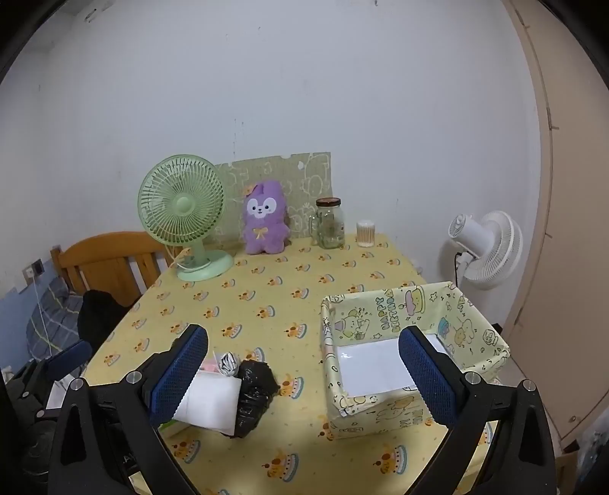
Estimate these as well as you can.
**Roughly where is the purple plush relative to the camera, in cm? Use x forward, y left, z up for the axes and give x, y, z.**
(66.5, 10.6, 8.5)

